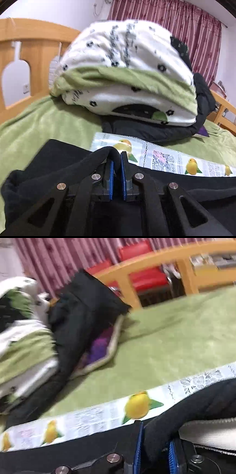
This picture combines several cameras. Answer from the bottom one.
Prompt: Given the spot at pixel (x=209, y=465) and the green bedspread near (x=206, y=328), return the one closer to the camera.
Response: the spot at pixel (x=209, y=465)

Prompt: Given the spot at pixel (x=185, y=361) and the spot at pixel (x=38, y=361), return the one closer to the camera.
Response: the spot at pixel (x=185, y=361)

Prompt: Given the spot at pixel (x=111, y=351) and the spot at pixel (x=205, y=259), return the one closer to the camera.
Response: the spot at pixel (x=111, y=351)

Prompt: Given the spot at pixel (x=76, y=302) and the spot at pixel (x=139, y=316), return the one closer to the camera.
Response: the spot at pixel (x=76, y=302)

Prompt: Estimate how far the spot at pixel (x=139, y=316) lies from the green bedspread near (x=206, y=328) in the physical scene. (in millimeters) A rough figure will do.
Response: about 319 millimetres

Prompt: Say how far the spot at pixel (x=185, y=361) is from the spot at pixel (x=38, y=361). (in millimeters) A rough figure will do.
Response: about 387 millimetres

